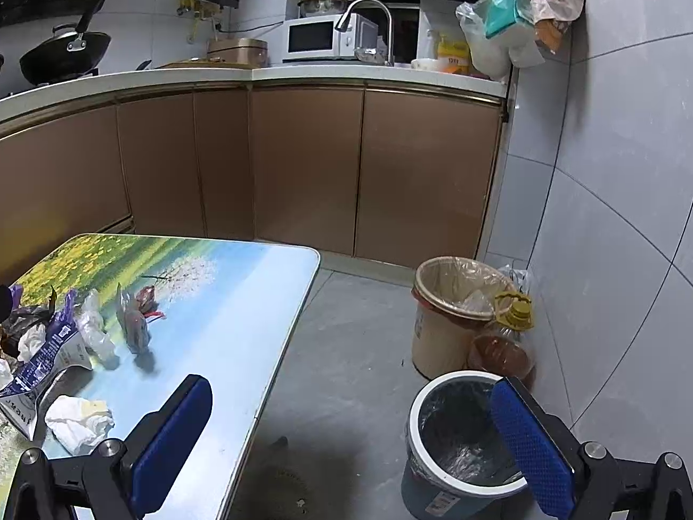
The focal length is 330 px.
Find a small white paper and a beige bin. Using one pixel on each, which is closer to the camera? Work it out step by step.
Small white paper: pixel (89, 429), depth ≈ 19.9 cm
Beige bin: pixel (456, 292), depth ≈ 89.9 cm
Comparison: 19.9 < 89.9
Closer: small white paper
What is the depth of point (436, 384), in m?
0.530
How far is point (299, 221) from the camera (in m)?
1.269
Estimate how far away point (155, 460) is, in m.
0.063
